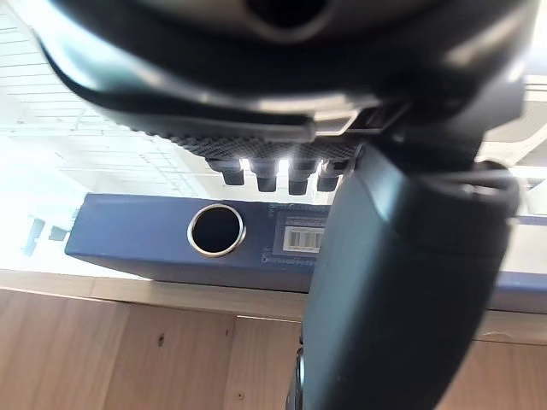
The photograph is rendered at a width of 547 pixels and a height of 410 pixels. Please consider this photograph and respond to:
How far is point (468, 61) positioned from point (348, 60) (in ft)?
0.06

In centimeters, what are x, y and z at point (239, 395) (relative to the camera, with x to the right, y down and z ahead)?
(-7.2, 29.2, 42.0)

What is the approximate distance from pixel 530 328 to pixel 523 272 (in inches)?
3.42

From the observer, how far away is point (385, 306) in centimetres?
4.7

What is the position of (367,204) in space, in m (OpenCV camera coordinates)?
(0.017, -0.003, 0.051)

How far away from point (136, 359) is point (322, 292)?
0.21 metres

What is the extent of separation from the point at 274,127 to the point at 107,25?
3.0 cm

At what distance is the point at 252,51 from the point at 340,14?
0.01 meters

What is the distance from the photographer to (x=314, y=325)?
6.7 centimetres

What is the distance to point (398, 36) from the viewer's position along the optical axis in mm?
40

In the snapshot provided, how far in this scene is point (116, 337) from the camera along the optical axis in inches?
7.34

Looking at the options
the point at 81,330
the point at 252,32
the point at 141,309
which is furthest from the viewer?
the point at 141,309

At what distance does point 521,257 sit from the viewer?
117 mm

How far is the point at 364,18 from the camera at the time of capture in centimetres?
3.8

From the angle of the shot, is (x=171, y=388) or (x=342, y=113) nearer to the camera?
(x=342, y=113)

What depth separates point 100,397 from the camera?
174 millimetres

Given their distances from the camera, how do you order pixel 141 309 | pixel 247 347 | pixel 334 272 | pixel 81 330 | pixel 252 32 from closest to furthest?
1. pixel 252 32
2. pixel 334 272
3. pixel 81 330
4. pixel 141 309
5. pixel 247 347

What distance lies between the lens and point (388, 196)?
4.5 cm

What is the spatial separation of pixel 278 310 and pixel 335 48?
0.17m

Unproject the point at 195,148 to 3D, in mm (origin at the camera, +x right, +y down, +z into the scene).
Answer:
(-26, -20, 74)

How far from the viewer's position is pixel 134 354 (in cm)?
20.1

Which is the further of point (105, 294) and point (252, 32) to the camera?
point (105, 294)
